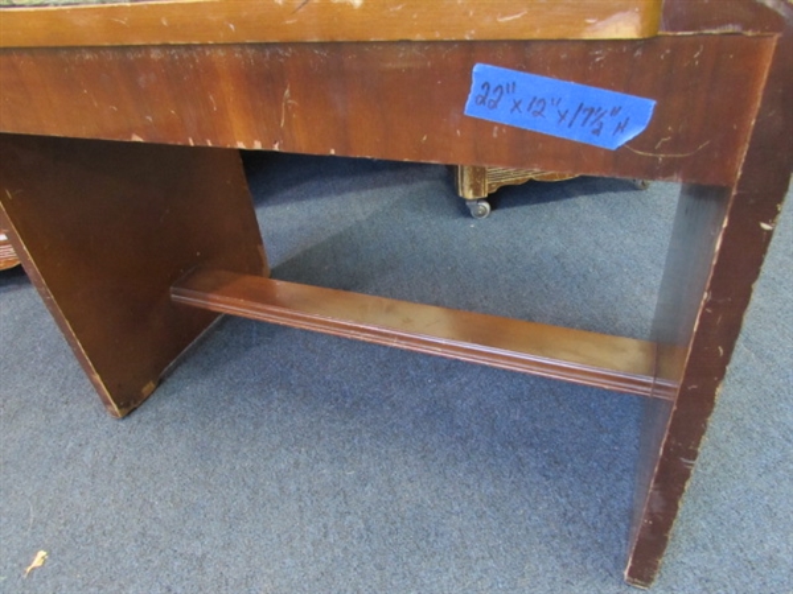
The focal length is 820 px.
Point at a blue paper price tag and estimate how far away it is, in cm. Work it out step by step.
Position in the image: (557, 107)
Opposite edges: (471, 90), (648, 123)
Span in the image = √((648 - 471)² + (123 - 90)²) = 180 px
True span ≈ 11.3 cm
Distance from the camera = focal length · true span / span in the image = 820 · 11.3 / 180 = 51.5 cm
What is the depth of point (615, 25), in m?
0.476
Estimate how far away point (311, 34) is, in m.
0.528
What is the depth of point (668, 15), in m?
0.473
